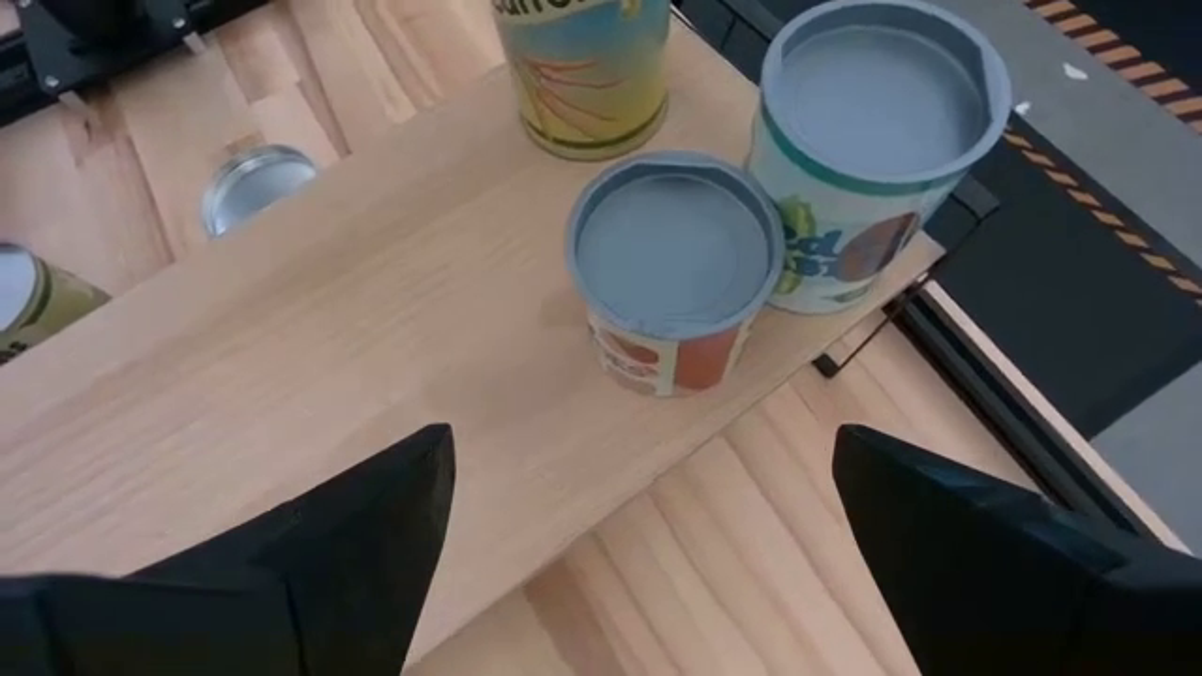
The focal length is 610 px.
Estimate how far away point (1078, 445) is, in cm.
33.8
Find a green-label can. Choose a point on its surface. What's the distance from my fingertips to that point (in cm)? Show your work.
Where the fingertips would meet: pixel (653, 446), depth ≈ 10.9 cm
Green-label can: pixel (583, 44), depth ≈ 21.2 cm
Ahead = object depth - fingertip depth = 21.2 - 10.9 = 10.3 cm
Right of the fingertips ≈ -1.5 cm
Down from the fingertips ≈ -12.2 cm
Distance = √(ahead² + right² + down²) = √(10.3² + (-1.5)² + (-12.2)²) = 16.0 cm
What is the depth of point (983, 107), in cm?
16.4
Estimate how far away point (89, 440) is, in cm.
23.5
